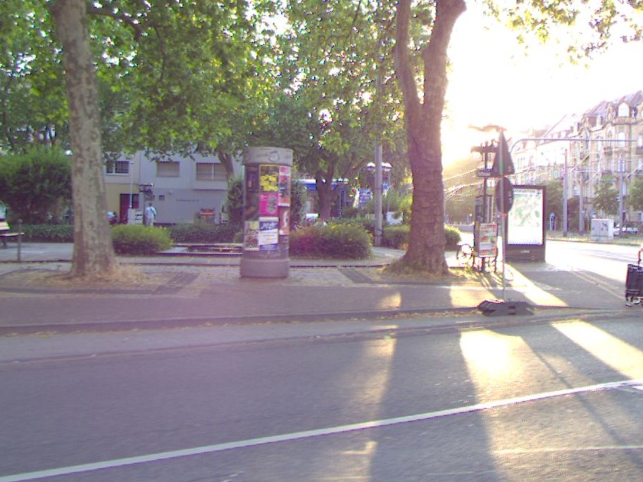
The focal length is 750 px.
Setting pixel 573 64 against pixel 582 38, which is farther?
pixel 573 64

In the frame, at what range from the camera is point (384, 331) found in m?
10.1

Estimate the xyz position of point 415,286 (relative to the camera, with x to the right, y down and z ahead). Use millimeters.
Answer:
(1835, 833, 14679)

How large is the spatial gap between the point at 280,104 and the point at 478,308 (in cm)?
4265

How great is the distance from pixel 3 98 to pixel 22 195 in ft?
93.2

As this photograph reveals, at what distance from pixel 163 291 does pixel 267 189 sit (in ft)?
13.6

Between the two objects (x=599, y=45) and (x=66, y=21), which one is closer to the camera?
(x=66, y=21)

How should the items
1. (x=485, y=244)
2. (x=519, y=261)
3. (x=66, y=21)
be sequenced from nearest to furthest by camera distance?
(x=66, y=21), (x=485, y=244), (x=519, y=261)

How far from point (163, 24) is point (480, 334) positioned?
13142 millimetres

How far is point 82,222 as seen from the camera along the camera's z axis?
1512 centimetres

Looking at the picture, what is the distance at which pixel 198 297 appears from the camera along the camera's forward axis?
40.6 feet

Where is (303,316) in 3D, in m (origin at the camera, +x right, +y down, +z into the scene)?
(-0.25, 1.07, 11.23)

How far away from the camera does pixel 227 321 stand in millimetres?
10836

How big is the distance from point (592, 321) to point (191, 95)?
13.6 m

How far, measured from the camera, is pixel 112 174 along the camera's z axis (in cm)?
7967

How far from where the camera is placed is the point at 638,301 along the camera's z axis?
13634 mm

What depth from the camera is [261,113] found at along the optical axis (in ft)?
190

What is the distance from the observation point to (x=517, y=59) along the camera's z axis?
86.1 ft

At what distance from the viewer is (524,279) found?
55.9 feet

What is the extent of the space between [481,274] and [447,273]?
79cm

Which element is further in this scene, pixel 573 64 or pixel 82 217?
pixel 573 64

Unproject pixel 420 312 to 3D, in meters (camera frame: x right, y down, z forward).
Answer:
(1.58, 1.07, 11.87)

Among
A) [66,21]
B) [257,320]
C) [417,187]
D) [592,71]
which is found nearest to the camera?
[257,320]
